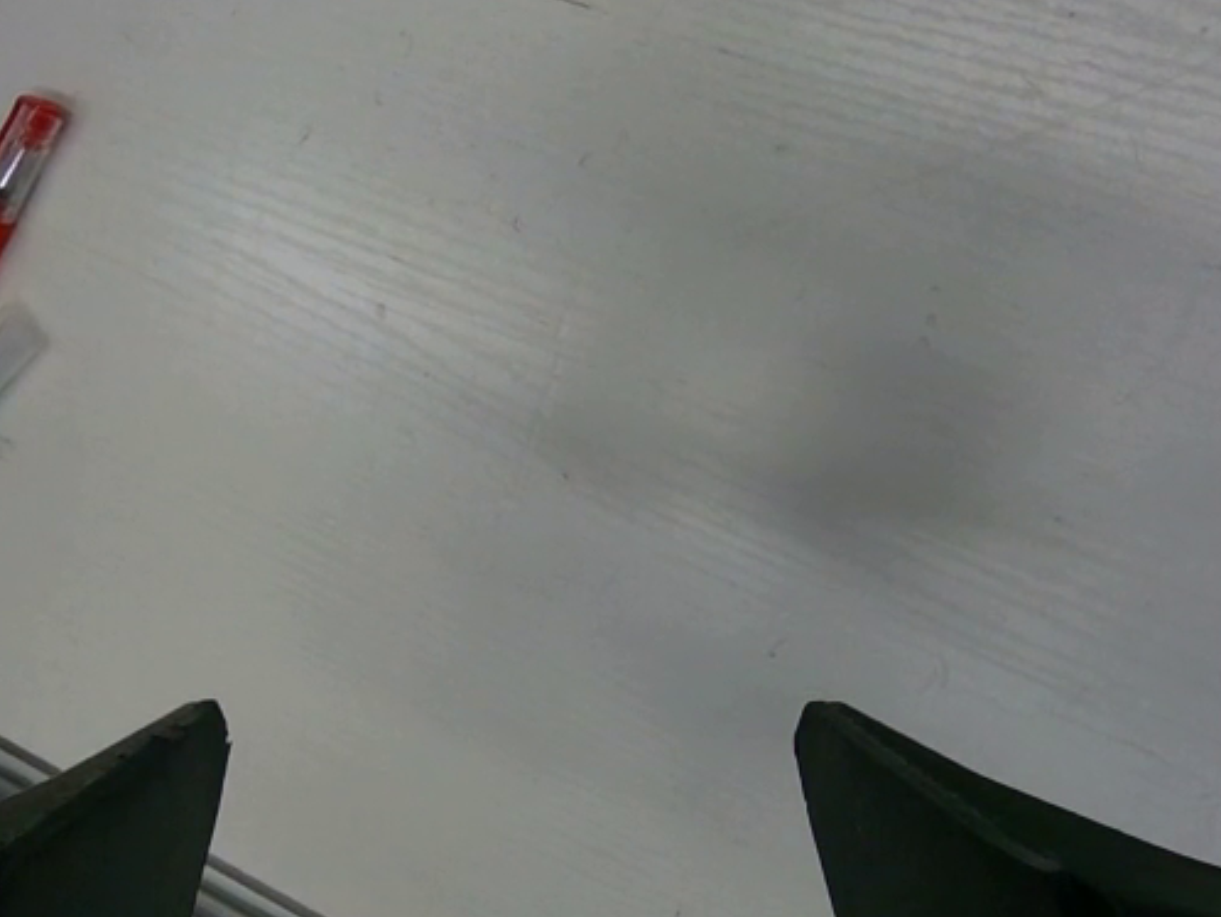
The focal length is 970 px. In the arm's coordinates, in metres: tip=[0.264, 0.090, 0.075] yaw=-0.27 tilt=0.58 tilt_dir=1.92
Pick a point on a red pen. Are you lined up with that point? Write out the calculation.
Red pen: pixel (30, 131)
Where the gripper would land: (645, 544)
Offset right in the image ≈ -0.158 m
Offset up in the image ≈ 0.093 m
Image right, in the arm's axes = (cos(yaw), sin(yaw)) = (cos(-0.27), sin(-0.27)) = (0.964, -0.267)
Image up, in the arm's axes = (-sin(yaw), cos(yaw)) = (0.267, 0.964)
Move = offset right · image right + offset up · image up = -0.158 · (0.964, -0.267) + 0.093 · (0.267, 0.964) = (-0.127, 0.132) m
Goal = tip + move = (0.264, 0.090) + (-0.127, 0.132) = (0.137, 0.222) m
Distance to move = √((-0.127)² + 0.132²) = 0.183 m
Lined up (within 0.02 m)? 0.183 ≥ 0.02, so no
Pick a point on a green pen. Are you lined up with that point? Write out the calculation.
Green pen: pixel (8, 344)
Where the gripper would land: (645, 544)
Offset right in the image ≈ -0.184 m
Offset up in the image ≈ 0.039 m
Image right, in the arm's axes = (cos(yaw), sin(yaw)) = (cos(-0.27), sin(-0.27)) = (0.964, -0.267)
Image up, in the arm's axes = (-sin(yaw), cos(yaw)) = (0.267, 0.964)
Move = offset right · image right + offset up · image up = -0.184 · (0.964, -0.267) + 0.039 · (0.267, 0.964) = (-0.167, 0.087) m
Goal = tip + move = (0.264, 0.090) + (-0.167, 0.087) = (0.097, 0.177) m
Distance to move = √((-0.167)² + 0.087²) = 0.188 m
Lined up (within 0.02 m)? 0.188 ≥ 0.02, so no
